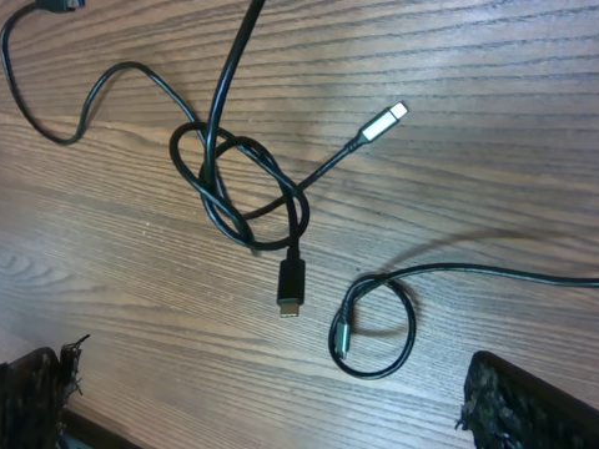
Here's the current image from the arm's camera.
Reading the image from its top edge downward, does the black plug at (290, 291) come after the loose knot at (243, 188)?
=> yes
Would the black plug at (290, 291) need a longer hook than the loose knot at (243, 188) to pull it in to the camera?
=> no
